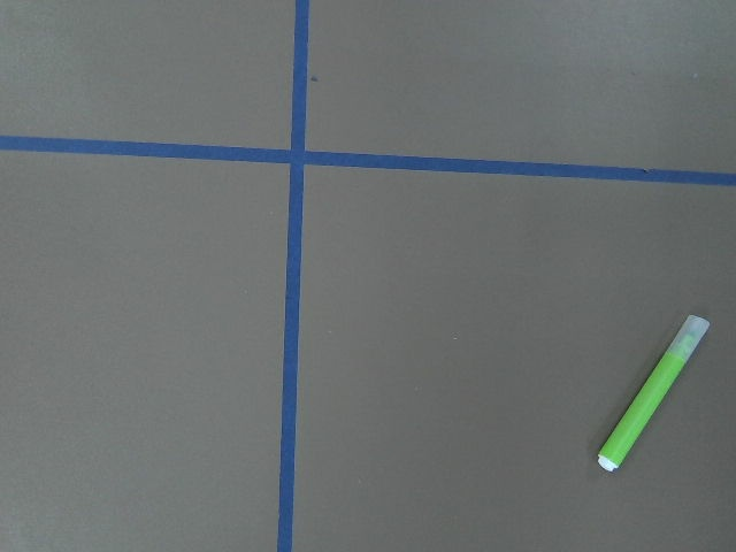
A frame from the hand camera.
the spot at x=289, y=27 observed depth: 39 centimeters
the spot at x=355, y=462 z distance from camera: 38 centimeters
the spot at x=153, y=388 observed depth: 37 centimeters
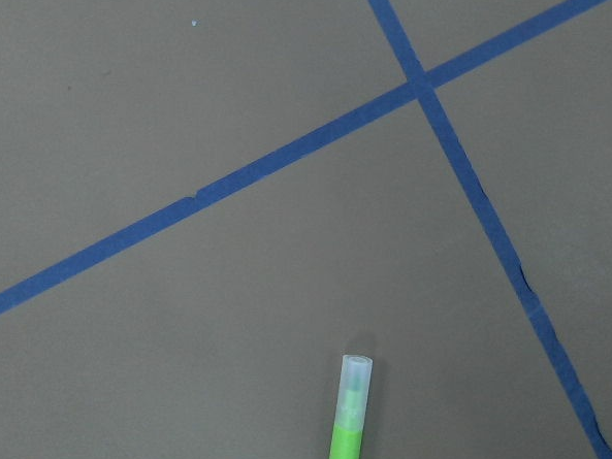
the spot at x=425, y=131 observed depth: 26 centimeters
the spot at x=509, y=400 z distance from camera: 26 centimeters
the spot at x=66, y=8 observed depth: 25 centimeters
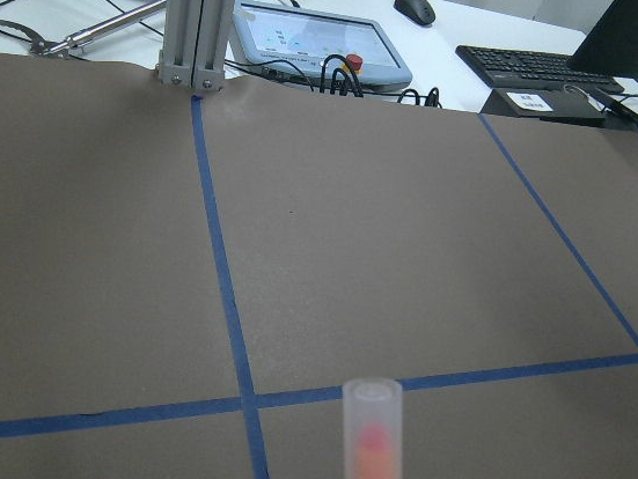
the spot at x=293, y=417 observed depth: 37 centimeters
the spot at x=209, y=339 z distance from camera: 39 centimeters
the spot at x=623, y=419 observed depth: 45 centimeters
